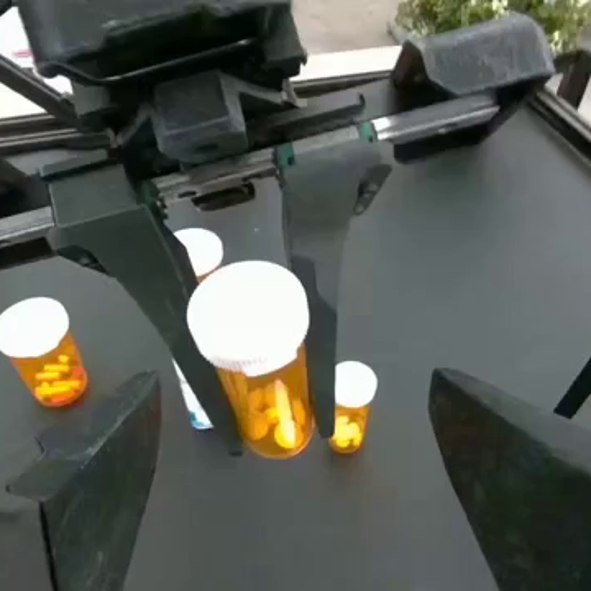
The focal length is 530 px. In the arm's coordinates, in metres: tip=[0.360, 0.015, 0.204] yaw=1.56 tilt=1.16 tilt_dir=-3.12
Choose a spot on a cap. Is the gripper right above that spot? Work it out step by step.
Cap: pixel (357, 376)
Going straight down, the gripper lands at: (295, 388)
Gap right in the image ~ 0.038 m
Gap up in the image ~ 0.115 m
Image right, in the arm's axes = (cos(yaw), sin(yaw)) = (cos(1.56), sin(1.56)) = (0.011, 1.000)
Image up, in the arm's axes = (-sin(yaw), cos(yaw)) = (-1.000, 0.011)
Move = gap right * image right + gap up * image up = 0.038 * (0.011, 1.000) + 0.115 * (-1.000, 0.011) = (-0.115, 0.039) m
New position = tip + move = (0.360, 0.015) + (-0.115, 0.039) = (0.245, 0.054) m
Length of the move = sqrt((-0.115)**2 + 0.039**2) = 0.121 m
Lined up (within 0.02 m)? 0.121 >= 0.02, so no
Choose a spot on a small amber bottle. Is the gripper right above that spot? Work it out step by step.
Small amber bottle: pixel (247, 311)
Going straight down, the gripper lands at: (295, 388)
Gap right in the image ~ -0.009 m
Gap up in the image ~ 0.013 m
Image right, in the arm's axes = (cos(yaw), sin(yaw)) = (cos(1.56), sin(1.56)) = (0.011, 1.000)
Image up, in the arm's axes = (-sin(yaw), cos(yaw)) = (-1.000, 0.011)
Move = gap right * image right + gap up * image up = -0.009 * (0.011, 1.000) + 0.013 * (-1.000, 0.011) = (-0.013, -0.009) m
New position = tip + move = (0.360, 0.015) + (-0.013, -0.009) = (0.347, 0.006) m
Length of the move = sqrt((-0.013)**2 + (-0.009)**2) = 0.016 m
Lined up (within 0.02 m)? 0.016 < 0.02, so yes
